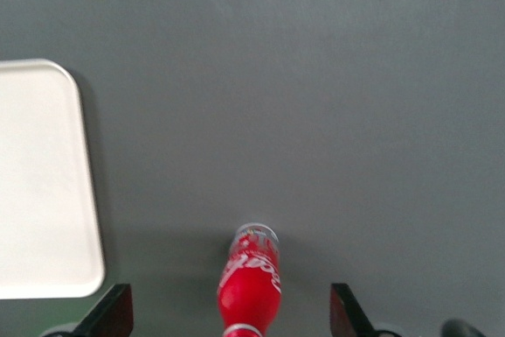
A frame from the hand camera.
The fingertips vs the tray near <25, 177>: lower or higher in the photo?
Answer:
lower
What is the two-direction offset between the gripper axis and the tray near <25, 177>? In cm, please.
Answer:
left 24.0; up 2.1
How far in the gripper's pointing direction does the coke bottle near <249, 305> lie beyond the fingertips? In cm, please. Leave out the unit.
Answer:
7.2
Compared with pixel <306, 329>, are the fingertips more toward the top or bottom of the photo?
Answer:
top
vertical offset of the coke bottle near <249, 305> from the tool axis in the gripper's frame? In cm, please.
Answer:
down 4.7
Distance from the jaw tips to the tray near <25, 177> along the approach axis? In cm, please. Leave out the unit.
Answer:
22.0
